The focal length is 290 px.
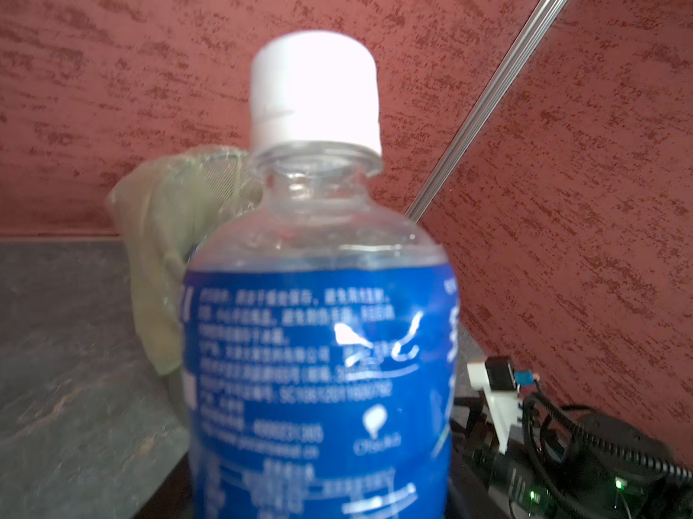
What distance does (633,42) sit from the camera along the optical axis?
582mm

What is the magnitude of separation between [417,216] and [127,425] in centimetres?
85.4

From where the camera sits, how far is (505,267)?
77.4cm

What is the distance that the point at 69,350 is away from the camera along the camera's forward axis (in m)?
0.359

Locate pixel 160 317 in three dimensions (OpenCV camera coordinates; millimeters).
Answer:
(-139, 40, 204)

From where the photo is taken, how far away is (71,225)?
1.554 feet

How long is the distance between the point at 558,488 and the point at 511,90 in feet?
2.464

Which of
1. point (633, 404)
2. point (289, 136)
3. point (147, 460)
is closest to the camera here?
point (289, 136)

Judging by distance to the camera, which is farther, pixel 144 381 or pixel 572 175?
pixel 572 175

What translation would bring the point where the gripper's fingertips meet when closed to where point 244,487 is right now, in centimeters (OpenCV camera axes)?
(-0.9, -1.1, -4.1)

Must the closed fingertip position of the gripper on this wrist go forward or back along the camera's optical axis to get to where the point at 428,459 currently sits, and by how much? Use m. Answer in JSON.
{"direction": "back", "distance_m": 0.033}

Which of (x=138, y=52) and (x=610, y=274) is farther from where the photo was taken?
(x=610, y=274)

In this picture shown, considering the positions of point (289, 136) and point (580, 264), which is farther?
point (580, 264)

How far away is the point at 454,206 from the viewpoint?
870mm

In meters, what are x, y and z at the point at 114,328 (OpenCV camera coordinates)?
(-0.348, 0.096, 0.404)

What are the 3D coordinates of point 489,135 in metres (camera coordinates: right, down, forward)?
(0.359, -0.298, 0.785)

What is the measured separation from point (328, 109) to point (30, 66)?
0.502 meters

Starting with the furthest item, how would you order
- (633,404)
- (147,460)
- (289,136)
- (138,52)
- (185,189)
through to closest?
(633,404)
(138,52)
(147,460)
(185,189)
(289,136)

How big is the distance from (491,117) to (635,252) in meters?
0.408

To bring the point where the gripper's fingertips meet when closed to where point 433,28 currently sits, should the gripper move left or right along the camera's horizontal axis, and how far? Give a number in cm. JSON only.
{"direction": "right", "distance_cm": 17.0}

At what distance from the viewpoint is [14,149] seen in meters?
0.365

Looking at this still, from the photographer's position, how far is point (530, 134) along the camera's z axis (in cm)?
71.4

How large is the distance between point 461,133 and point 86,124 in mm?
812

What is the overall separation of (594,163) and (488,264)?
0.285 metres

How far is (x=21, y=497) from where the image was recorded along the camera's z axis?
0.262 meters

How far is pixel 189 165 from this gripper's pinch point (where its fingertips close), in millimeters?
268

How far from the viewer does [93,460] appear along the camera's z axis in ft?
0.998
